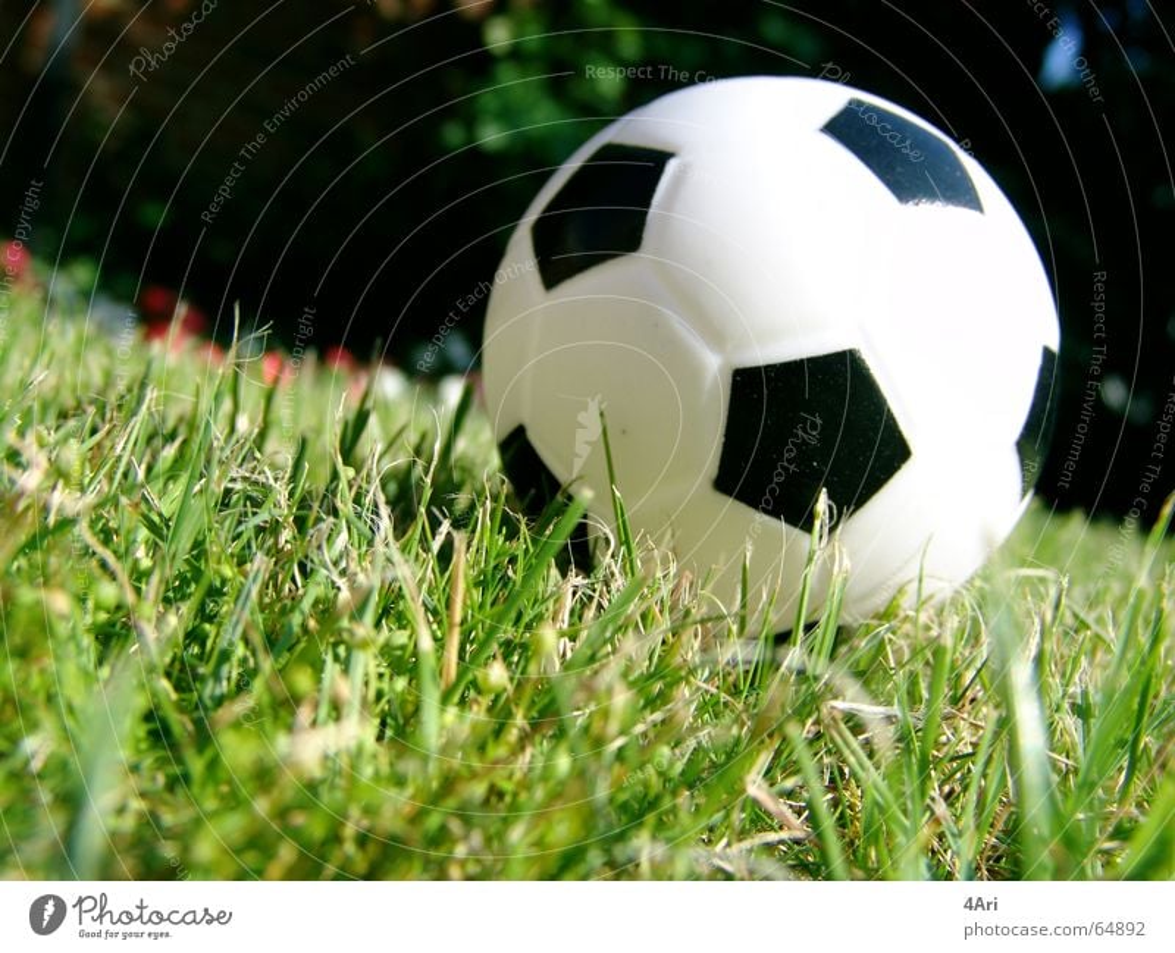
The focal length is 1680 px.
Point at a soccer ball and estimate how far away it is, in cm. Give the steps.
Pixel: (779, 342)
Endpoints: (510, 241), (1043, 444)
Size in the image = sqrt((1043 - 510)^2 + (444 - 241)^2) = 570 px
Real size ≈ 9.8 cm
Distance from the camera = focal length * real size / size in the image = 1680 * 9.8 / 570 = 28.9 cm
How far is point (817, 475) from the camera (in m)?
0.284
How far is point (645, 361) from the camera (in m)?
0.286
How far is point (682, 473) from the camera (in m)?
0.286
